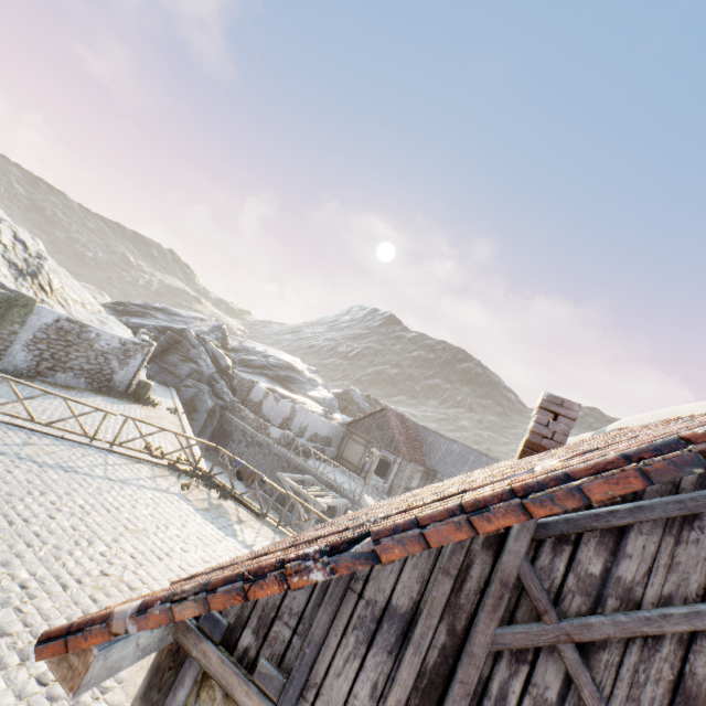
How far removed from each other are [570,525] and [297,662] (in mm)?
1734

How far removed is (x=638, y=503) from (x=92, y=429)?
51.3ft

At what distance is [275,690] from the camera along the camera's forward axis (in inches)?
80.5

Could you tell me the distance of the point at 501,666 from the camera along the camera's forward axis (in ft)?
5.89

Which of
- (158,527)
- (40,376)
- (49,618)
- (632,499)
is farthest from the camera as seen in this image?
(40,376)

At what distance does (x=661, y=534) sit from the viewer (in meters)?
1.75

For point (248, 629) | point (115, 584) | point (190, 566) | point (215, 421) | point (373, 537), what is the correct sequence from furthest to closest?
point (215, 421) > point (190, 566) > point (115, 584) > point (248, 629) > point (373, 537)

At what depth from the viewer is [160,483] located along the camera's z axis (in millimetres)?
11258

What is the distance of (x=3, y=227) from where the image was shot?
20.5 metres

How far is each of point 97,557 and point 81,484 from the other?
300 cm

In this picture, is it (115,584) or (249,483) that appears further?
(249,483)

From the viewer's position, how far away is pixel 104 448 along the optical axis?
1169 centimetres

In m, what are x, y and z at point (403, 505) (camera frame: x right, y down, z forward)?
(0.39, 1.20, 2.77)

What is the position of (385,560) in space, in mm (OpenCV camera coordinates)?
(139, 886, 1504)

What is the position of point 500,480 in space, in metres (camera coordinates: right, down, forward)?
(0.96, 0.83, 2.29)

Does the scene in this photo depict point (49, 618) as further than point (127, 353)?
No

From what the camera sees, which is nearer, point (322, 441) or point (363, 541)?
point (363, 541)

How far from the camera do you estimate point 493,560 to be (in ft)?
6.35

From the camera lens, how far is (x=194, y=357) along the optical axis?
28406mm

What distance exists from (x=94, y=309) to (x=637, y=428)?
1361 inches

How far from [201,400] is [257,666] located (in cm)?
2727

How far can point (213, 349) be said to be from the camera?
1220 inches

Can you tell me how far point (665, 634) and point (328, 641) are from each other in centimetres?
170
